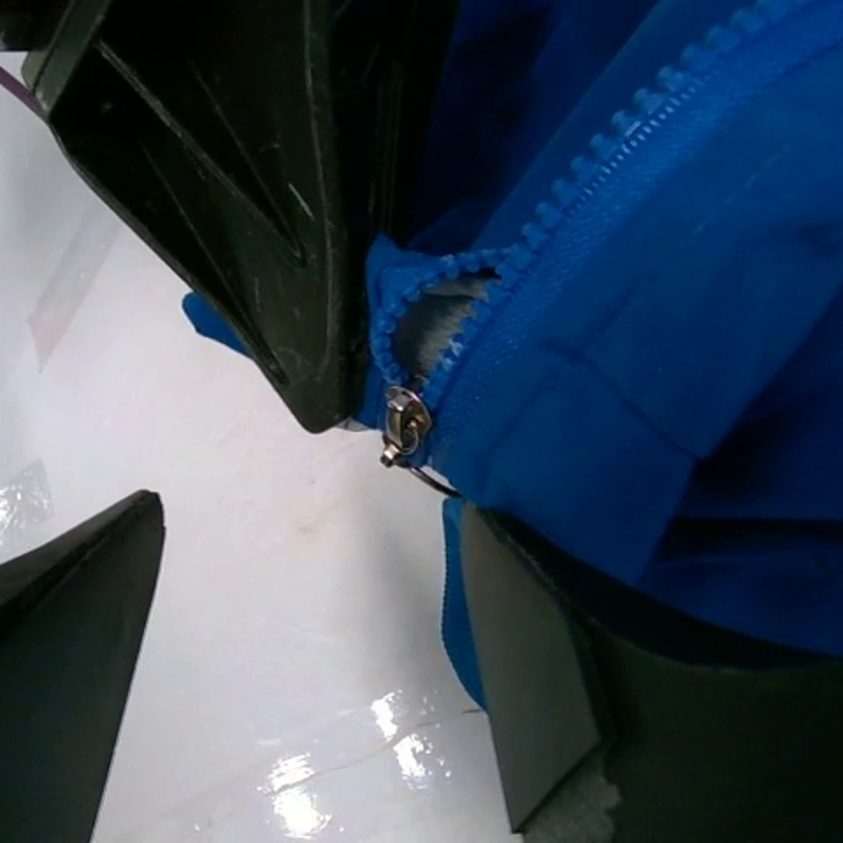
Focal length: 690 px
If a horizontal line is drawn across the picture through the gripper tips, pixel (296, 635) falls below it.
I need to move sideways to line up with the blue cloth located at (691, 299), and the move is 5 cm to the right.
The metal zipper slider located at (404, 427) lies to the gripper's right.
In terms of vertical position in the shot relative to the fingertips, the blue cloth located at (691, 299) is further up.
